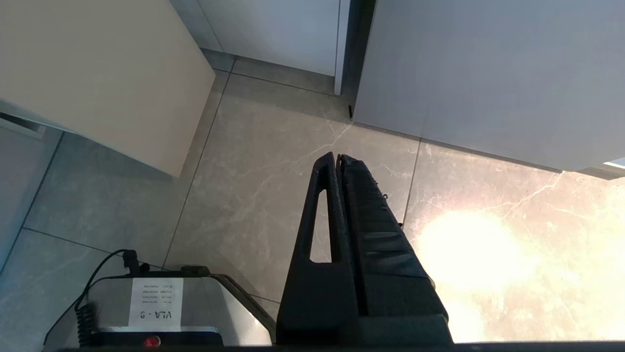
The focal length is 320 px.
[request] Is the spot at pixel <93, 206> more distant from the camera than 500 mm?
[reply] yes
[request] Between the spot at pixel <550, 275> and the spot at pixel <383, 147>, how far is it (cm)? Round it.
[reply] Looks like 56 cm.
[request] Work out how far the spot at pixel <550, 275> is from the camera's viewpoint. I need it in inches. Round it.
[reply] Depth: 32 in.
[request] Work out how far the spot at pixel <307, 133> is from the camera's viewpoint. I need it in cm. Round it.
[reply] Around 91 cm.
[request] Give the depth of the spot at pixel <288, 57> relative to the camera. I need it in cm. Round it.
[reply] That's 81 cm.
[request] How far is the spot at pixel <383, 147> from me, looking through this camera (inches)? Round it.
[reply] 35 in or so.
